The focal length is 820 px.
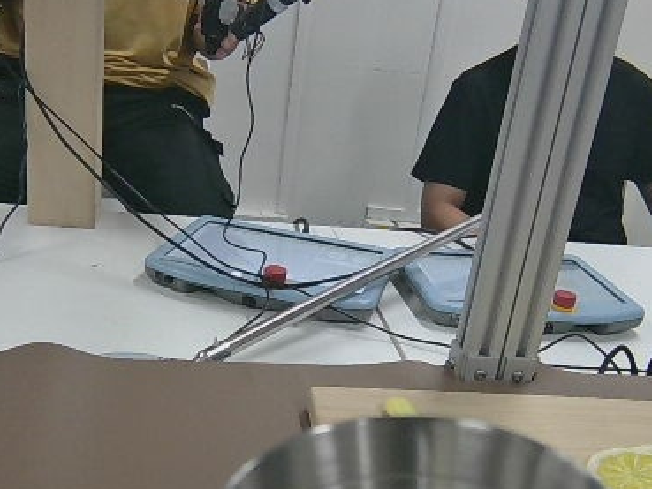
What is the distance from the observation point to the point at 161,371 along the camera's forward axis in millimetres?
610

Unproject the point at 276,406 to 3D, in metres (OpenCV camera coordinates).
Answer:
(-0.036, 0.117, 0.583)

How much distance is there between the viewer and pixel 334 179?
2.607 meters

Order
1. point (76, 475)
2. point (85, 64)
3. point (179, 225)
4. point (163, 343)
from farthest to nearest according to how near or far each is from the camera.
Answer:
point (179, 225)
point (85, 64)
point (163, 343)
point (76, 475)

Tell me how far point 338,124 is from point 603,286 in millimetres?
1511

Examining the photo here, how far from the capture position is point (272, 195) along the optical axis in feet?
8.485

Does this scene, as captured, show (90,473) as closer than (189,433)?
Yes

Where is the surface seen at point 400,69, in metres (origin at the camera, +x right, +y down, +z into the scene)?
(0.225, -0.527, 2.530)

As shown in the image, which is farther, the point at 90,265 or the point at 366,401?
the point at 90,265

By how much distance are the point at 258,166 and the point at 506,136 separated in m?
1.987

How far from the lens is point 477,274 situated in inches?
24.59

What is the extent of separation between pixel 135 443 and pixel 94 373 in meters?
0.097

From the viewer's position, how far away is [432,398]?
1.929ft

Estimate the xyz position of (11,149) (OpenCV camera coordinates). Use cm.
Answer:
(-51.3, -15.5, 136.0)

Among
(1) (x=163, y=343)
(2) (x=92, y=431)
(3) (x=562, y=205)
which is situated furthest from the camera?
(1) (x=163, y=343)

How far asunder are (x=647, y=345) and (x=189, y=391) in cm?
68.5

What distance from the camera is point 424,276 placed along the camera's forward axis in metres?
1.101

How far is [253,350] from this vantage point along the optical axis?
88.3 cm

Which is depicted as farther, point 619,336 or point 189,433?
point 619,336

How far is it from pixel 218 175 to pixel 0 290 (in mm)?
571

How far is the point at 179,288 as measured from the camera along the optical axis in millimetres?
1017

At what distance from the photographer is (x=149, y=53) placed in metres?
1.538

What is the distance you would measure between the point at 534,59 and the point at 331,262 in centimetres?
56.4
